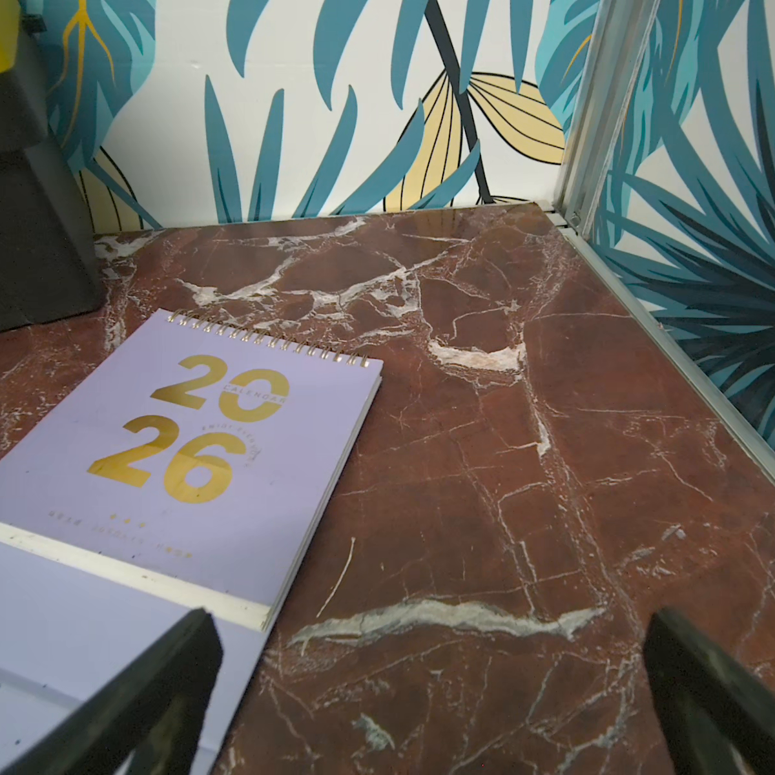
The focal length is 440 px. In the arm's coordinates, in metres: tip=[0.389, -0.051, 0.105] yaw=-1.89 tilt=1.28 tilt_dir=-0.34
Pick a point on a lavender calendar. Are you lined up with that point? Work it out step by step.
Lavender calendar: pixel (166, 485)
Where the gripper would land if it went straight down: (419, 728)
Error right in the image ≈ -0.119 m
Error up in the image ≈ 0.080 m
Image right, in the arm's axes = (cos(yaw), sin(yaw)) = (cos(-1.89), sin(-1.89)) = (-0.314, -0.949)
Image up, in the arm's axes = (-sin(yaw), cos(yaw)) = (0.949, -0.314)
Move = error right × image right + error up × image up = -0.119 × (-0.314, -0.949) + 0.080 × (0.949, -0.314) = (0.113, 0.088) m
New position = tip + move = (0.389, -0.051) + (0.113, 0.088) = (0.502, 0.037) m
Distance to move = √(0.113² + 0.088²) = 0.143 m
Lined up (within 0.02 m)? 0.143 ≥ 0.02, so no
